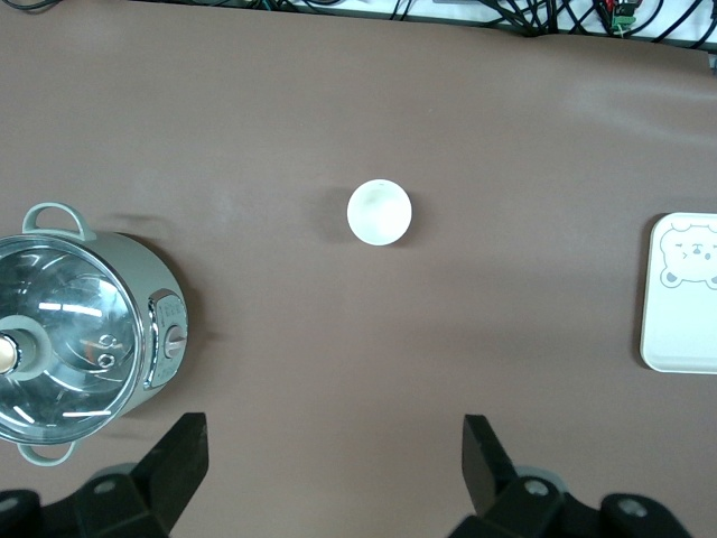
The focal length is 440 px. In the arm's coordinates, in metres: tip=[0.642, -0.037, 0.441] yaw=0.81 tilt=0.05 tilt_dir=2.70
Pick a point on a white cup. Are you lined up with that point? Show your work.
White cup: at (379, 206)
Where the gripper would land: (360, 303)
Offset right in the image ≈ 0.028 m
Offset up in the image ≈ 0.127 m
Image right, in the arm's axes = (cos(yaw), sin(yaw)) = (cos(0.81), sin(0.81)) = (0.689, 0.724)
Image up, in the arm's axes = (-sin(yaw), cos(yaw)) = (-0.724, 0.689)
Move = offset right × image right + offset up × image up = 0.028 × (0.689, 0.724) + 0.127 × (-0.724, 0.689) = (-0.073, 0.108) m
Target = tip + move = (0.642, -0.037) + (-0.073, 0.108) = (0.569, 0.071) m
Length of the move = √((-0.073)² + 0.108²) = 0.130 m
Lined up (within 0.02 m)? 0.130 ≥ 0.02, so no
